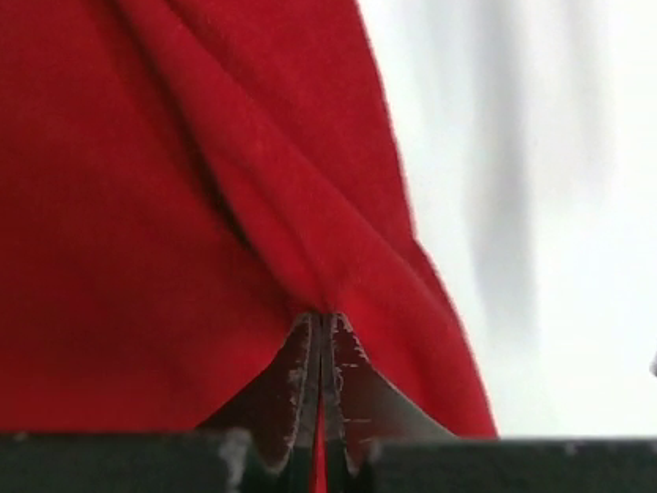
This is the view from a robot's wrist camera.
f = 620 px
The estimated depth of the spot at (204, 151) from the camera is 0.142 metres.
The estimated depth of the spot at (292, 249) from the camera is 0.158 metres.
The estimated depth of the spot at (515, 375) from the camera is 0.260 metres.
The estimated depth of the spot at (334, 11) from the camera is 0.151 metres.
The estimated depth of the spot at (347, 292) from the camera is 0.167 metres.
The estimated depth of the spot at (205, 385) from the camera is 0.154 metres.
